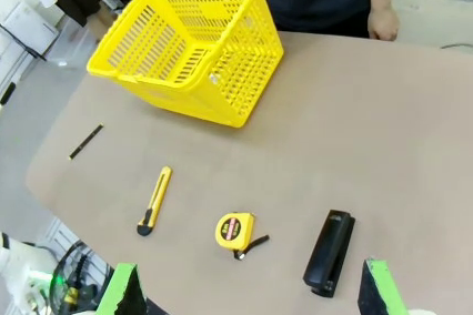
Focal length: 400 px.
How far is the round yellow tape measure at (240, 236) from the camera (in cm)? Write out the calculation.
True size ≈ 6.9 cm
Edge pixels: (225, 215), (250, 249)
Size in the image = √((250 - 225)² + (249 - 215)²) = 42 px
Depth = focal length × true size / size in the image = 400 × 6.9 / 42 = 65.7 cm
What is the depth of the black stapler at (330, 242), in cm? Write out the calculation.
True size ≈ 11.5 cm
Edge pixels: (316, 293), (340, 212)
Size in the image = √((340 - 316)² + (293 - 212)²) = 84 px
Depth = focal length × true size / size in the image = 400 × 11.5 / 84 = 54.8 cm
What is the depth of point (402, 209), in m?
0.537
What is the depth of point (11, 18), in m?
3.307
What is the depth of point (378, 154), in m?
0.597
